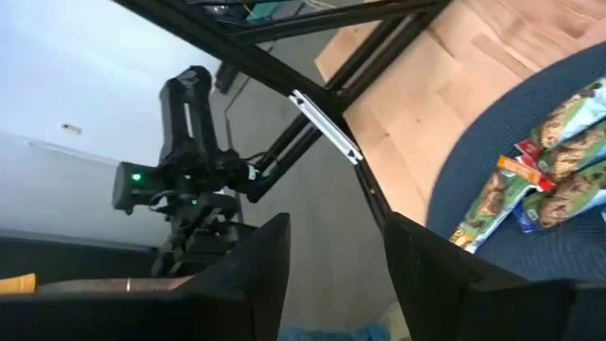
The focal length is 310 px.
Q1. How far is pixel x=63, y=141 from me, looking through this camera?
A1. 2.37 metres

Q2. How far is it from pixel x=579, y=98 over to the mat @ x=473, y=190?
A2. 0.13 metres

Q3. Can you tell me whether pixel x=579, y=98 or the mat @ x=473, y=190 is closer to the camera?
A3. pixel x=579, y=98

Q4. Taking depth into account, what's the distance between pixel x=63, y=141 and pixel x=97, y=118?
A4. 0.31 metres

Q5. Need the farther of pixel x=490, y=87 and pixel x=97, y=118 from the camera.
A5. pixel x=97, y=118

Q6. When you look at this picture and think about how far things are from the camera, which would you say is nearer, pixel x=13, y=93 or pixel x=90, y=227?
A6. pixel x=13, y=93

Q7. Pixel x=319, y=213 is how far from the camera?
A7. 1.75 metres

